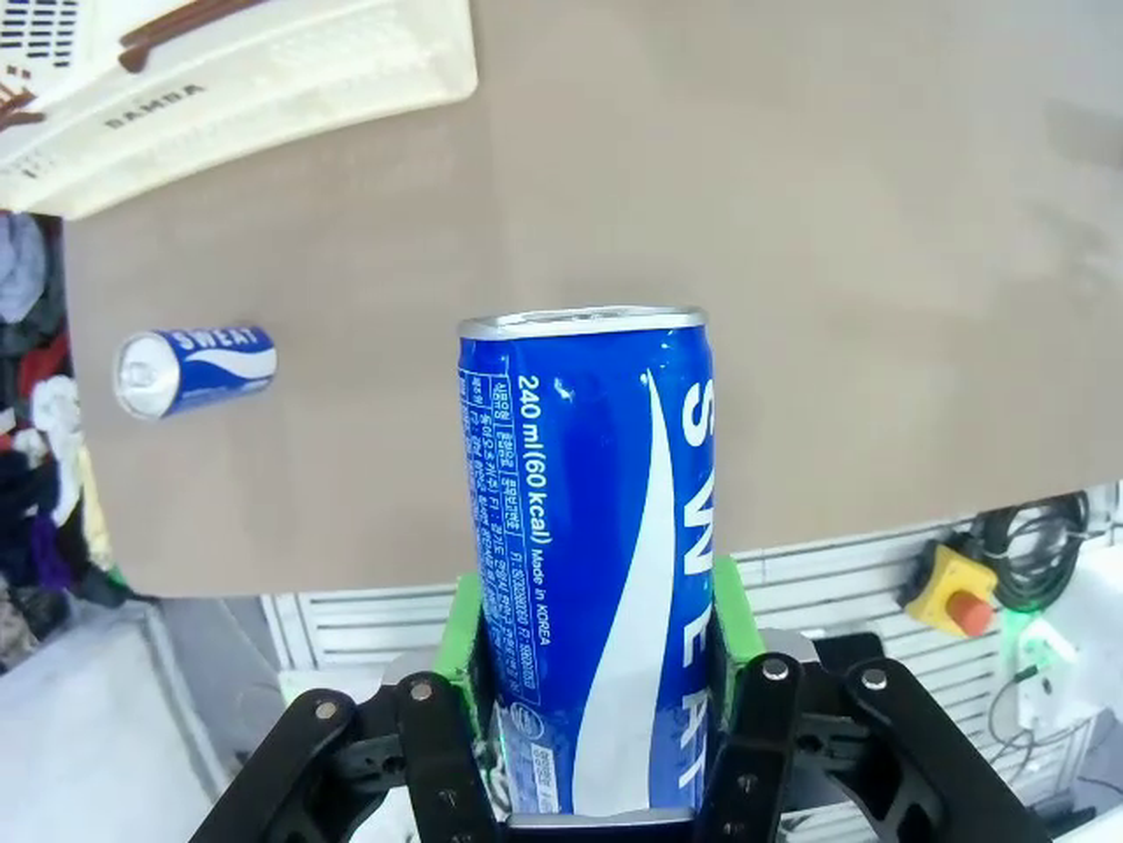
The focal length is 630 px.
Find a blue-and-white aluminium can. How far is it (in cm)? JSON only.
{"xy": [586, 404], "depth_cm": 10.3}
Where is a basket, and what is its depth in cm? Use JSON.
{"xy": [127, 97], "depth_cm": 25.4}
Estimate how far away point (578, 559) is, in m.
0.11
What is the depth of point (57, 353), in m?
1.15
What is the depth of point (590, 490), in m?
0.11
